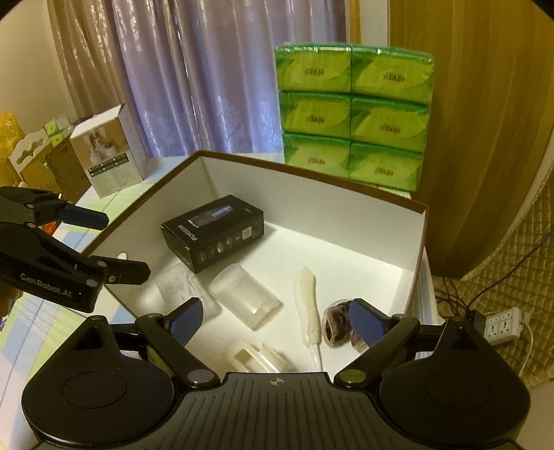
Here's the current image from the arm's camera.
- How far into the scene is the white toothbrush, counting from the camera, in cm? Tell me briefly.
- Estimated at 31.3 centimetres.
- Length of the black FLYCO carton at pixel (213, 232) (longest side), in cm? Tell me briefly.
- 13.4 centimetres, roughly.
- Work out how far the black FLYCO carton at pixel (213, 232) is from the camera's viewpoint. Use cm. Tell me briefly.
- Roughly 32.8 centimetres.
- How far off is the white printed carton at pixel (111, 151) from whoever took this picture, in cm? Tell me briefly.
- Maybe 46.9 centimetres.
